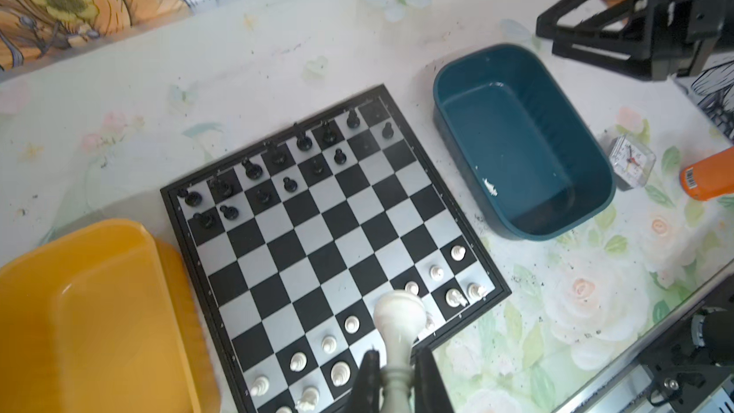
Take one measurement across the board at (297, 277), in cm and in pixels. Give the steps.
True size ≈ 31.4 cm
Opposite edges: (210, 331), (445, 186)
Size in pixels = √((445 - 210)² + (331 - 186)²) = 276 px
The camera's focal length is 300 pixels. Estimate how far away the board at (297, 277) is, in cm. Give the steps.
Depth = focal length × true size / size in pixels = 300 × 31.4 / 276 = 34.1 cm
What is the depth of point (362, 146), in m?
0.402
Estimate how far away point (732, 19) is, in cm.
17.2
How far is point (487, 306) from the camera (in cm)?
34.9
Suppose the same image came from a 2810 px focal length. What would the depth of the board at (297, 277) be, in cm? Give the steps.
Depth = focal length × true size / size in pixels = 2810 × 31.4 / 276 = 319.7 cm
